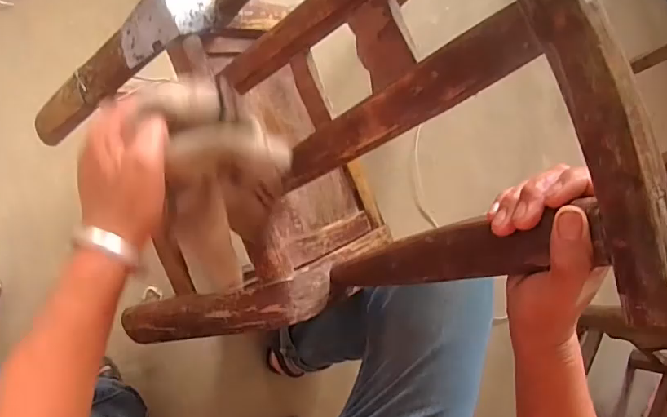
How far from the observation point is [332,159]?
0.384m

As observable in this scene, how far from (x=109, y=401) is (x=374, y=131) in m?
0.557

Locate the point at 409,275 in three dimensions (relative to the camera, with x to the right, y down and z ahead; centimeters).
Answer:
(6.5, 5.5, 42.2)

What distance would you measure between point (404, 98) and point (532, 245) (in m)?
0.120

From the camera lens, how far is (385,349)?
51.1 centimetres

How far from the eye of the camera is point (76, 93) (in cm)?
57.1

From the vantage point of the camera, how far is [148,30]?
0.492 meters

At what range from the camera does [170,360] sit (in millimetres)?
806

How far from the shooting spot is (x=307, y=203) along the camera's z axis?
584mm

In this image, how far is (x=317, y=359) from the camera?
2.354ft

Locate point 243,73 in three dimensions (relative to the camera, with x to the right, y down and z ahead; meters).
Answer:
(-0.074, -0.119, 0.423)

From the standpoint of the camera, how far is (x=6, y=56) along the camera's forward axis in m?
0.782

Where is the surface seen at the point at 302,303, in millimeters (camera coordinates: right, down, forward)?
(-30, 95, 497)

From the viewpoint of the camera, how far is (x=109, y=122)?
0.328 meters
